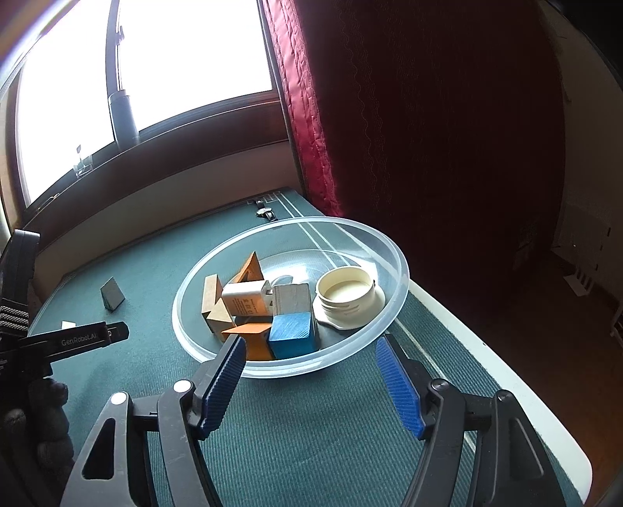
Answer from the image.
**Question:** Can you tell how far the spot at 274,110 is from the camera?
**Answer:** approx. 49.4cm

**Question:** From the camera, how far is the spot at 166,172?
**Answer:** approx. 47.3cm

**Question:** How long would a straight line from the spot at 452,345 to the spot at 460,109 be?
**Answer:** approx. 47.8cm

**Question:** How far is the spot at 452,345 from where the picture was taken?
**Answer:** approx. 16.2cm

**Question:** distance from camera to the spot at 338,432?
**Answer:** approx. 12.7cm

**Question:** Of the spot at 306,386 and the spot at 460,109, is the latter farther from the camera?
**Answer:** yes

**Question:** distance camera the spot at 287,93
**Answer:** approx. 38.4cm

